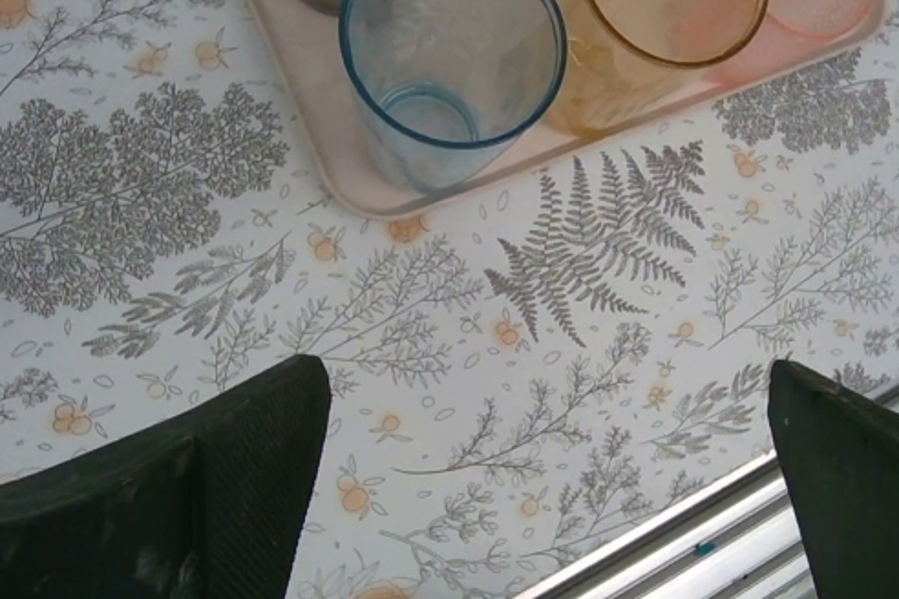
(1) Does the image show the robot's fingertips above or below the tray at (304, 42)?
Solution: below
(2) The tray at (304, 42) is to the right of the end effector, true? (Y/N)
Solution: N
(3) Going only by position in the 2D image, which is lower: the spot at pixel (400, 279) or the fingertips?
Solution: the fingertips
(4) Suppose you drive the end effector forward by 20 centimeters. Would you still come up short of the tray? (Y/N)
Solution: Y
